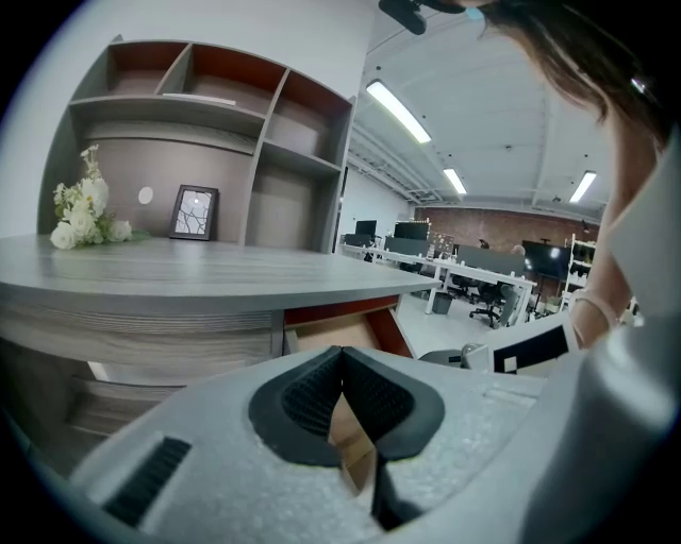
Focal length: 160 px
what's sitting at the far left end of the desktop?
it's a bunch of white flowers with some greenery.
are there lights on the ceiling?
yes, there are several long lights up there.
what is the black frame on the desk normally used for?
it's normally used for displaying a photo or picture.
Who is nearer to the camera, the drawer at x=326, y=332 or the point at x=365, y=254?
drawer at x=326, y=332
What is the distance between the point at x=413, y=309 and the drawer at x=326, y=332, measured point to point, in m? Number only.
2.48
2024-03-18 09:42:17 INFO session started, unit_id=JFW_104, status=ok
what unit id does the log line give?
JFW_104
